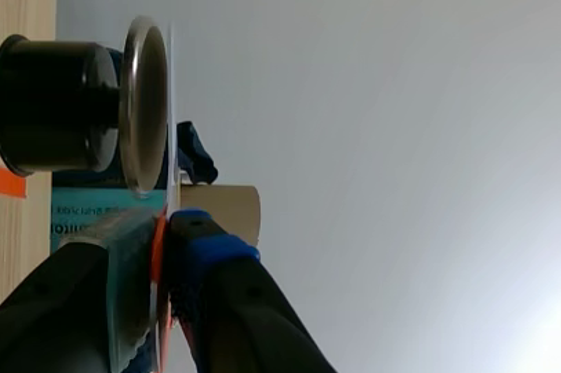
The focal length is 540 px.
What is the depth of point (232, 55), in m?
1.006
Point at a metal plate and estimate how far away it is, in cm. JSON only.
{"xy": [144, 69], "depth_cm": 13.4}
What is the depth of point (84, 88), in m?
0.137
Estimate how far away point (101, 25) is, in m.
0.982
